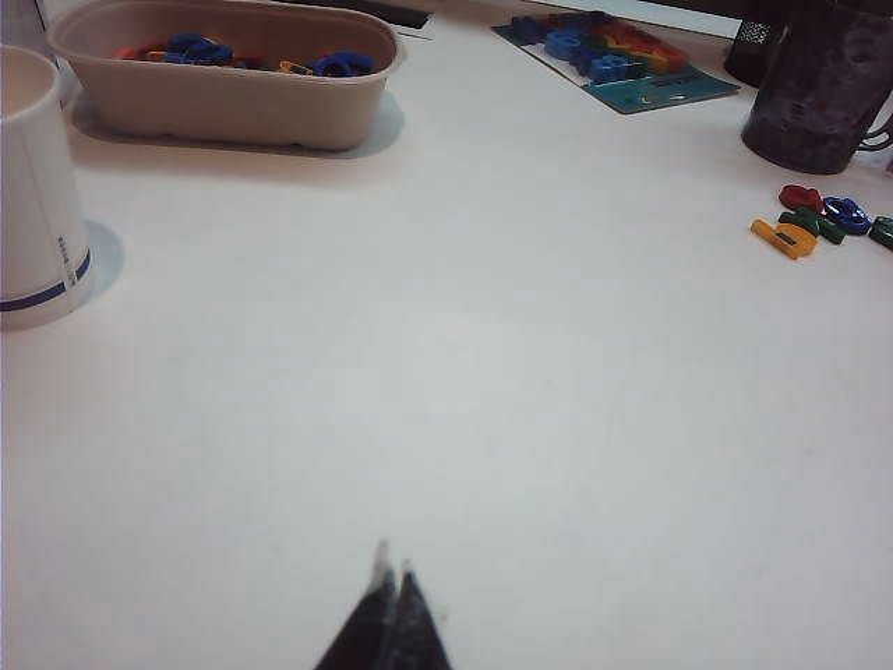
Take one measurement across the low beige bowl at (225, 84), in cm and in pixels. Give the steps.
Actual size ≈ 15.8 cm
Edges: (64, 59), (385, 82)
Size in pixels = sqrt((385 - 64)^2 + (82 - 59)^2) = 322 px
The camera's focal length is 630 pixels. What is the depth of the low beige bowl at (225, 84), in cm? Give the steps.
Distance from the camera = focal length * actual size / size in pixels = 630 * 15.8 / 322 = 30.9 cm
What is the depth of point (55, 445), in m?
0.21
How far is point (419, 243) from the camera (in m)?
0.31
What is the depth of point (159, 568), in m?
0.18
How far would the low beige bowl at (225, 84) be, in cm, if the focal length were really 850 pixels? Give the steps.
Distance from the camera = focal length * actual size / size in pixels = 850 * 15.8 / 322 = 41.7 cm
